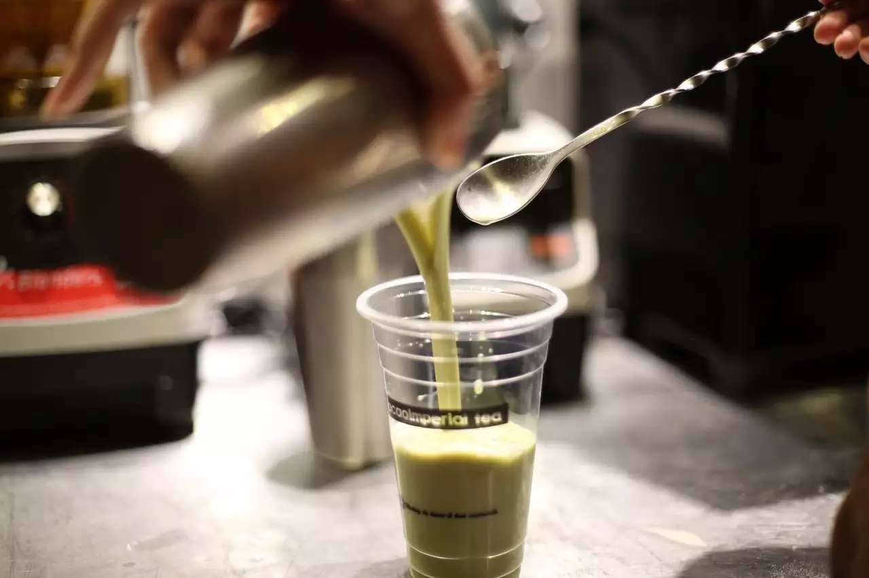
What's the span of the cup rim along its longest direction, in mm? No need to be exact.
I'd say 92 mm.
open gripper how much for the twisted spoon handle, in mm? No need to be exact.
Somewhere near 5 mm.
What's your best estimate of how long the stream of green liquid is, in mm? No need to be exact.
Approximately 94 mm.
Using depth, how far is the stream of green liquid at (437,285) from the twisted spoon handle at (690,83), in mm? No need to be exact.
I'd say 149 mm.
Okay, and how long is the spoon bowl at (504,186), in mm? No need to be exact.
Around 49 mm long.
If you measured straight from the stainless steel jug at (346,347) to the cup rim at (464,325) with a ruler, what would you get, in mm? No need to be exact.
I get 179 mm.
